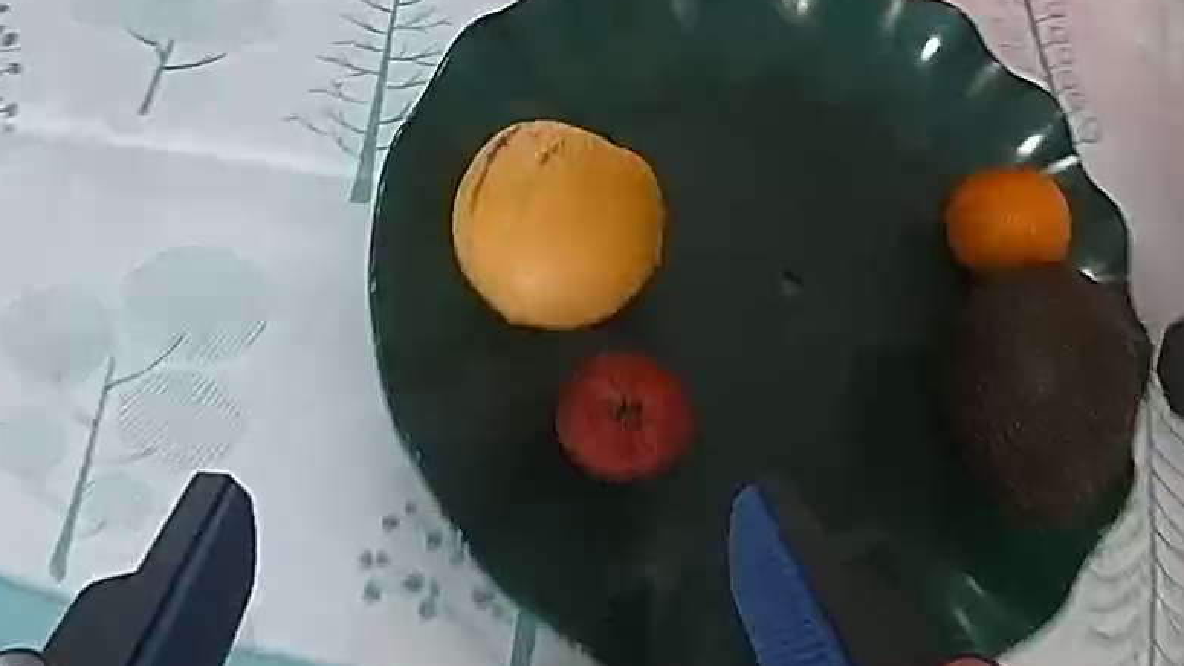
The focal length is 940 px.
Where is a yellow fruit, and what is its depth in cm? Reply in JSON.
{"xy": [558, 217], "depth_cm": 22.7}
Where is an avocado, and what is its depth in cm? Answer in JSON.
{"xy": [1050, 349], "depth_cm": 21.0}
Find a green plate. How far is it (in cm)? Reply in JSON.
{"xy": [804, 107], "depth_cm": 29.6}
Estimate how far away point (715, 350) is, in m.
0.261
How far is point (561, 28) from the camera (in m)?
0.287
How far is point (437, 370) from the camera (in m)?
0.240
